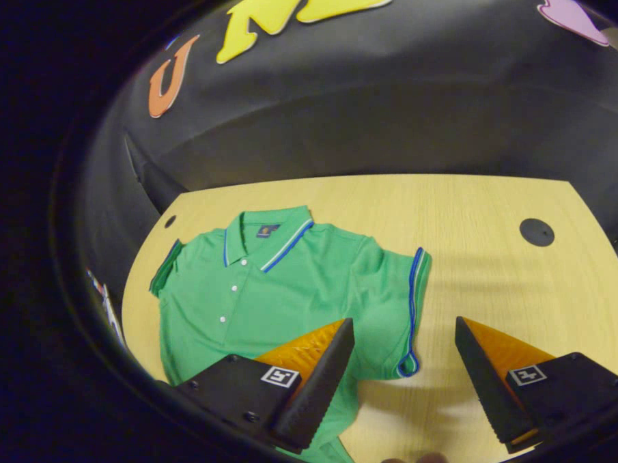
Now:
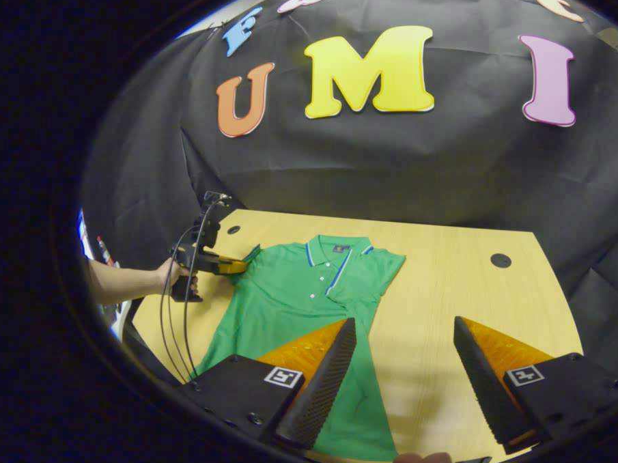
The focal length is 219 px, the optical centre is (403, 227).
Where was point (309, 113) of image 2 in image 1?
[220, 59]
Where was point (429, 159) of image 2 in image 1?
[393, 65]
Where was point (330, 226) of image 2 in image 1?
[265, 195]
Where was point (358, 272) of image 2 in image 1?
[286, 271]
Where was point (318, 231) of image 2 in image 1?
[247, 205]
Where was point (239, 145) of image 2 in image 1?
[165, 122]
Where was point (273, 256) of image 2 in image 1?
[192, 253]
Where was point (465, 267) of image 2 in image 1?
[477, 250]
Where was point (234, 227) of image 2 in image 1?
[171, 218]
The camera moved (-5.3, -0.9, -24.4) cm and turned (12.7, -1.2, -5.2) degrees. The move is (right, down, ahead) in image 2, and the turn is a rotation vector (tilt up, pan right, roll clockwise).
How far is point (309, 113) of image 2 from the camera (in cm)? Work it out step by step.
Match in image 1: (220, 59)
Lens distortion: too large to triangulate
Estimated depth ≈ 49.0 cm
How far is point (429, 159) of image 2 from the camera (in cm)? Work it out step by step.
Match in image 1: (393, 65)
Lens distortion: too large to triangulate
Estimated depth ≈ 52.4 cm
